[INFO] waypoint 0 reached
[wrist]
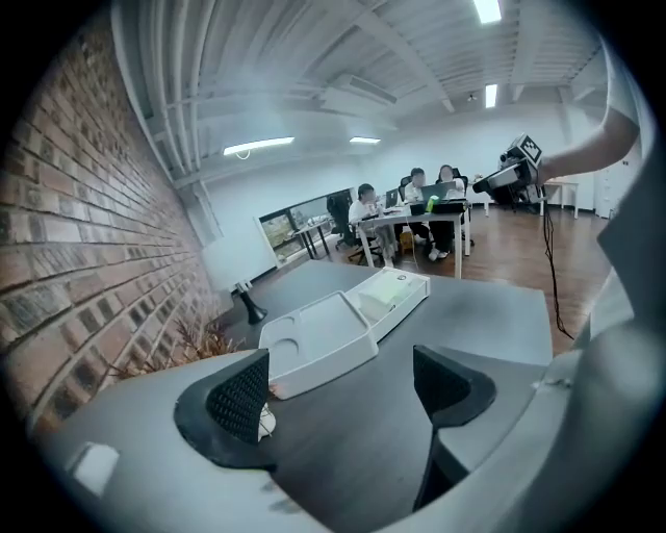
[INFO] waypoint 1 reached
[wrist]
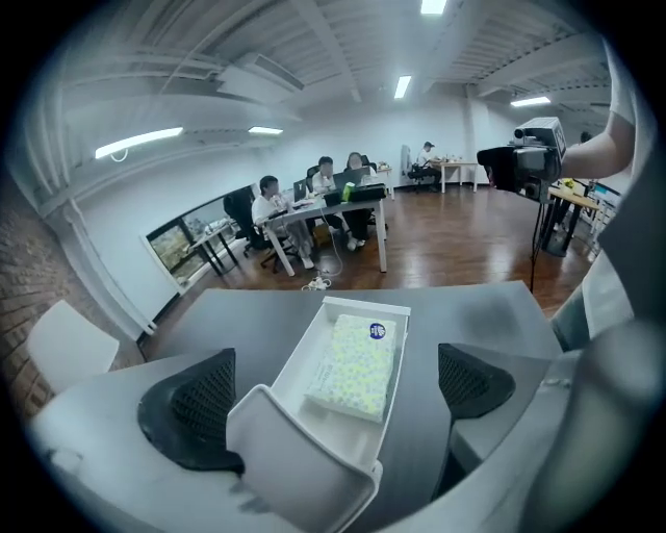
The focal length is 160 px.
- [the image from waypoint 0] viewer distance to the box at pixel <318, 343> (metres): 0.31
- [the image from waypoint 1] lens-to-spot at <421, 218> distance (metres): 2.28
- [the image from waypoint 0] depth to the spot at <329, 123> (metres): 2.56
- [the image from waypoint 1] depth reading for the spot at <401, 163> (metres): 3.34
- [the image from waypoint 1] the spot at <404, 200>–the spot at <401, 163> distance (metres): 1.14
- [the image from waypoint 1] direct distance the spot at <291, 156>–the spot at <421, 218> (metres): 3.66
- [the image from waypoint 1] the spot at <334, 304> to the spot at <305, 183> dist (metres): 1.80
